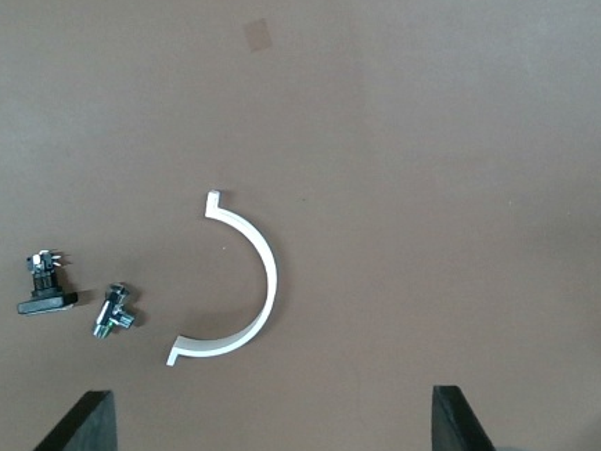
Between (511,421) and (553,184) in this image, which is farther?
(511,421)

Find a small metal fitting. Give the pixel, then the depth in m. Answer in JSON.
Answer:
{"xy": [115, 311], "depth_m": 0.578}

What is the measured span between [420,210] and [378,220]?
4.5 cm

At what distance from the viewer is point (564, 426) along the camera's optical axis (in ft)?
1.985

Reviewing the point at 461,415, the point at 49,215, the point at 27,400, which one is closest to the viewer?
the point at 461,415

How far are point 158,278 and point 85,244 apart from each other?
8.7cm

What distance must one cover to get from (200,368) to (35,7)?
41.7 centimetres

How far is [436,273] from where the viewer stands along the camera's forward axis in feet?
1.885

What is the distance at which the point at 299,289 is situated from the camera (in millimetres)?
583

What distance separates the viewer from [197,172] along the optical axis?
0.562 m

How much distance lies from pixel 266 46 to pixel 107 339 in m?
0.361

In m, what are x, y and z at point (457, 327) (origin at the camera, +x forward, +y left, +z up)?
(0.586, -0.171, -0.110)

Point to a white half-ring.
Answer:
[272,281]

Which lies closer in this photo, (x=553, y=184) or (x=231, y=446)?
(x=553, y=184)

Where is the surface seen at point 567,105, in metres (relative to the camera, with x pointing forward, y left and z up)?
(0.535, -0.273, 0.122)

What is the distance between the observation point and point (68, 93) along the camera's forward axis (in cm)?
55.0

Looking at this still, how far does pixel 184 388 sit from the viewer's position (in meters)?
0.609

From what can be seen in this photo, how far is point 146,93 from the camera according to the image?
547 mm

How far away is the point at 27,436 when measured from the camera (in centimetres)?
62.7
